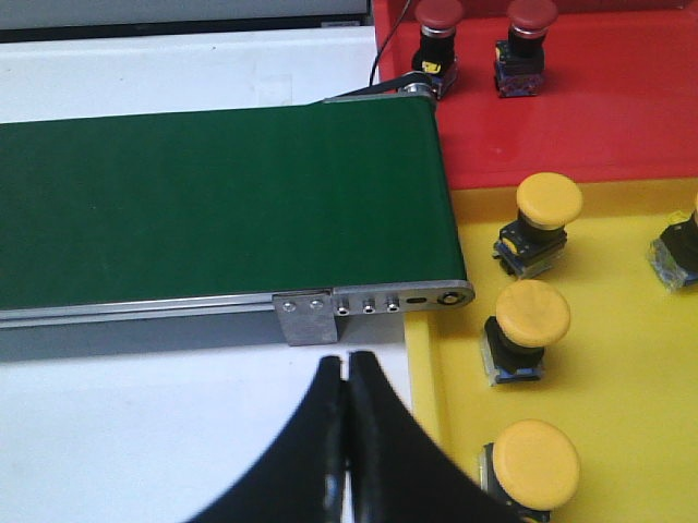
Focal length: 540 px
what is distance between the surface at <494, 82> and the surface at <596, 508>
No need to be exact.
34 centimetres.
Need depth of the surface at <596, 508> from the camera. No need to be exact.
30 centimetres.
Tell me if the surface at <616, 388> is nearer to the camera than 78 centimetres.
Yep.
